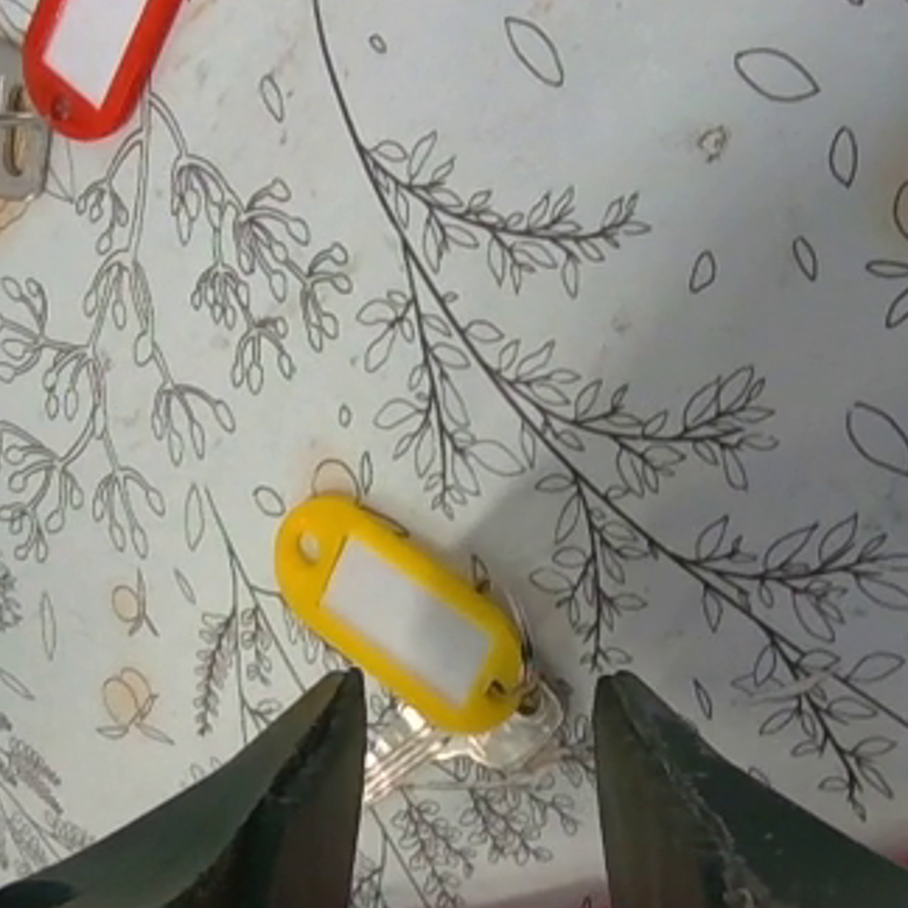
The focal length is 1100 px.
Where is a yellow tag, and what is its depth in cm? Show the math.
Pixel: (360, 584)
Edges: (284, 524), (517, 703)
Span in the image = sqrt((517 - 284)^2 + (703 - 524)^2) = 294 px
Physical span ≈ 4.7 cm
Depth = focal length * physical span / span in the image = 1100 * 4.7 / 294 = 17.6 cm
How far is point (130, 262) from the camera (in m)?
0.181
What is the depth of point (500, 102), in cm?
14.5
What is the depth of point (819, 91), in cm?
12.7
